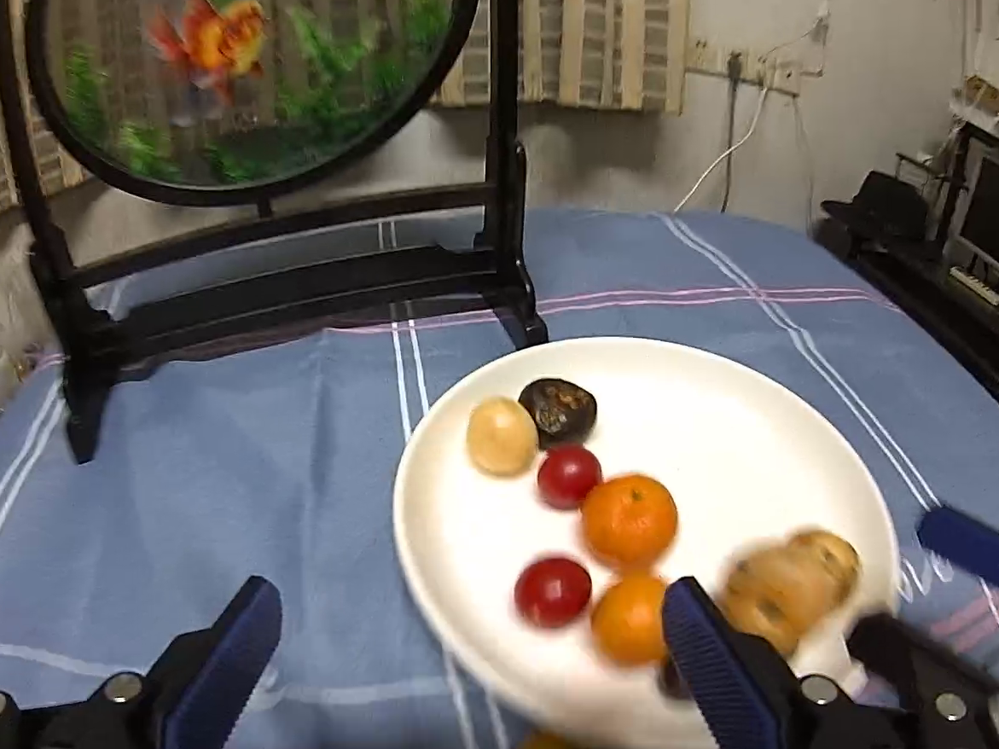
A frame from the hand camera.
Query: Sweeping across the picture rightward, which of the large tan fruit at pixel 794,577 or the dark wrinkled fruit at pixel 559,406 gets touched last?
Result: the large tan fruit
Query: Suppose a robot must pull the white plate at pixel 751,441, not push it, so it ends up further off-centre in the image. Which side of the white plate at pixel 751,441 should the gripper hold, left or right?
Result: right
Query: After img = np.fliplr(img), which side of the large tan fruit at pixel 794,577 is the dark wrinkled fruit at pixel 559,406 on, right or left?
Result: right
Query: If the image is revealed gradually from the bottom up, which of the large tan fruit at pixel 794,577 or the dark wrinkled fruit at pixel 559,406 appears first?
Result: the large tan fruit
